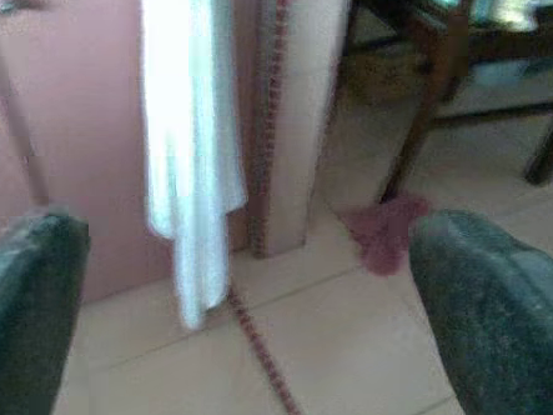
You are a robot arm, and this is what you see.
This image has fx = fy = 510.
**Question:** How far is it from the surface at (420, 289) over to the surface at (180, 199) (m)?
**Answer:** 0.615 meters.

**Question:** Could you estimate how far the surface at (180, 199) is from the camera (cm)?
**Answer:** 69.4 centimeters.

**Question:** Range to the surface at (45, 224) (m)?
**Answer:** 0.080 meters.

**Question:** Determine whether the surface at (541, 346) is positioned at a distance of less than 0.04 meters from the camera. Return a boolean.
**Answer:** False

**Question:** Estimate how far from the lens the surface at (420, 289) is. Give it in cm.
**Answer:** 10.1 centimeters.

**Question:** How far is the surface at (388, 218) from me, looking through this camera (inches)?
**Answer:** 42.6 inches.

